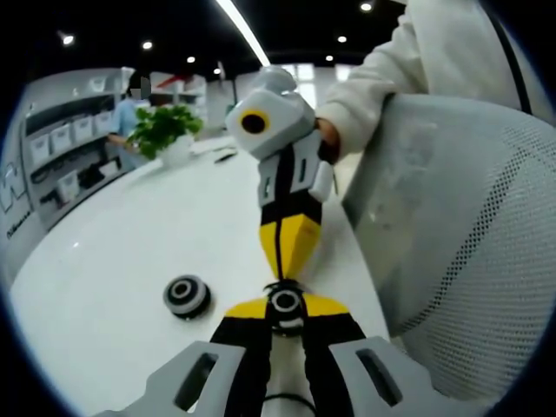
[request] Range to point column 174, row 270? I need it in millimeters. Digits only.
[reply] 176
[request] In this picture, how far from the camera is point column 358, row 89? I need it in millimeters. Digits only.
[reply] 210
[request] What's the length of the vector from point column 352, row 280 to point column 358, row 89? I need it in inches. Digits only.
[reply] 10.0
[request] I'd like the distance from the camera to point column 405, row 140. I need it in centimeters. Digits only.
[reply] 17.7
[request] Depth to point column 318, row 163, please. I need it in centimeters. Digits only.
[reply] 14.6
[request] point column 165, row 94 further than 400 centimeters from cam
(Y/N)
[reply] N
